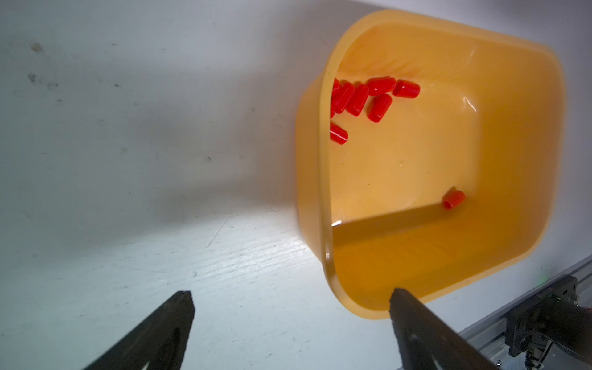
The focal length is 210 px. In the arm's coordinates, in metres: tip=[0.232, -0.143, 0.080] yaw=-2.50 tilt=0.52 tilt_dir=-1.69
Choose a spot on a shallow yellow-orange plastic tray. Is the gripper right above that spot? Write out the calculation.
Shallow yellow-orange plastic tray: at (473, 137)
Going straight down, the gripper lands at: (259, 242)
Offset right in the picture ≈ 0.243 m
Offset up in the picture ≈ 0.083 m
Picture right, in the arm's axes = (cos(yaw), sin(yaw)) = (cos(-2.50), sin(-2.50)) = (-0.801, -0.598)
Picture up, in the arm's axes = (-sin(yaw), cos(yaw)) = (0.598, -0.801)
Move = offset right × picture right + offset up × picture up = 0.243 × (-0.801, -0.598) + 0.083 × (0.598, -0.801) = (-0.145, -0.212) m
New position = tip + move = (0.232, -0.143) + (-0.145, -0.212) = (0.087, -0.355) m
Distance to move = √((-0.145)² + (-0.212)²) = 0.257 m
Lined up (within 0.02 m)? 0.257 ≥ 0.02, so no
